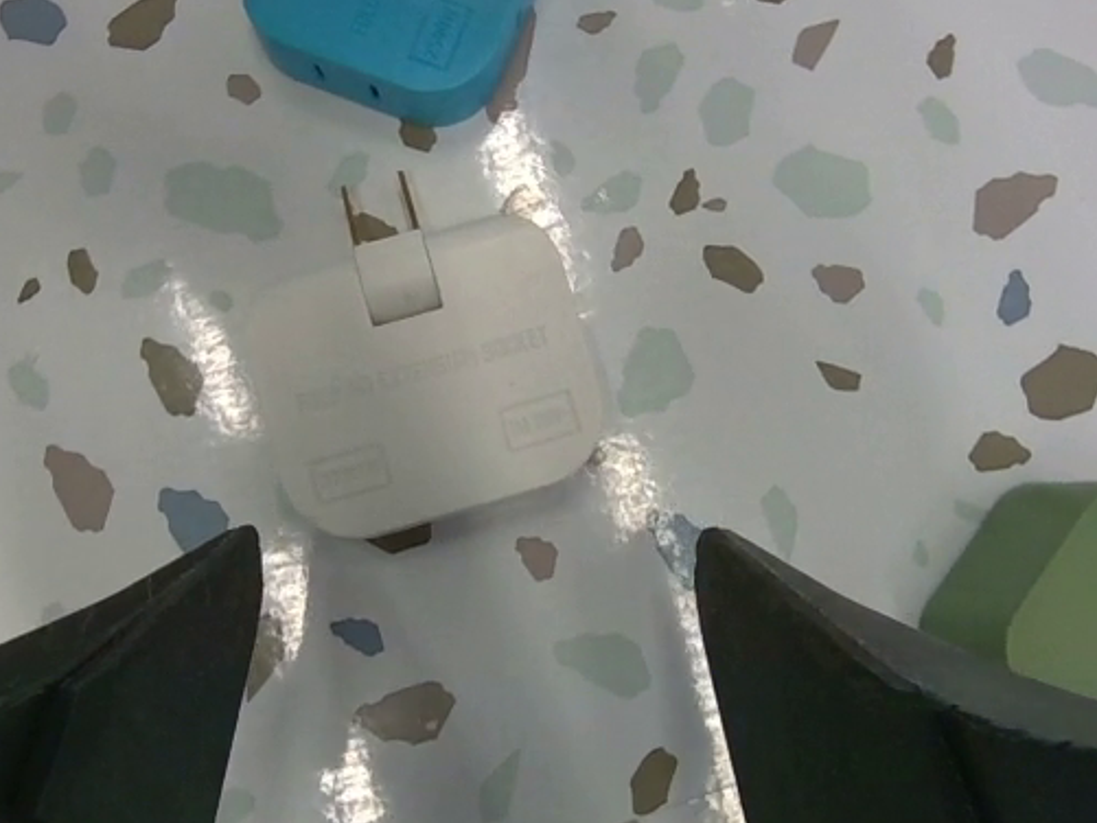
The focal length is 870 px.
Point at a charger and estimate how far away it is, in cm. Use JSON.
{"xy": [390, 7], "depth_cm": 17.5}
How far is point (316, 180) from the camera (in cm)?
18.8
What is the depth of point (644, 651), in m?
0.177
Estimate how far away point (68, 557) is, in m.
0.181
